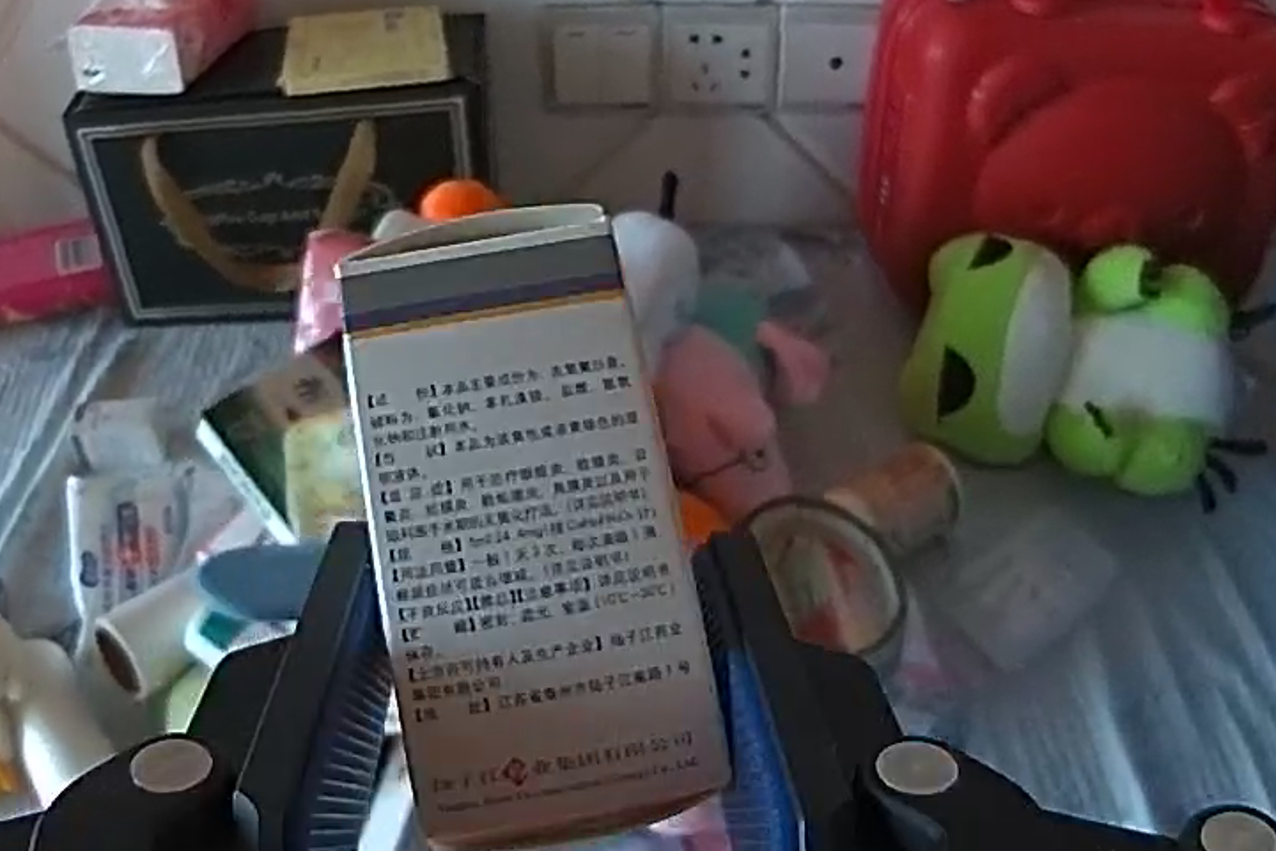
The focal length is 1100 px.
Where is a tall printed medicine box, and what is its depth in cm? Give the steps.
Position in the image: (527, 518)
Edge pixels: (373, 558), (678, 498)
Span in pixels = √((678 - 373)² + (558 - 498)²) = 311 px
Actual span ≈ 3.0 cm
Depth = focal length · actual span / span in pixels = 1100 · 3.0 / 311 = 10.6 cm
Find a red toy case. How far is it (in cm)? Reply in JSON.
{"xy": [1094, 84], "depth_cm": 59.9}
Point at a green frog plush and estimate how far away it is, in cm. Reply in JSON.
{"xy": [1090, 373], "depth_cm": 58.8}
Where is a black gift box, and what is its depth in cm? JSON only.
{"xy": [279, 172], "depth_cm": 69.7}
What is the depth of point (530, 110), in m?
0.807
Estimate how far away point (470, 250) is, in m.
0.114
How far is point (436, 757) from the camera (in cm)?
9.3
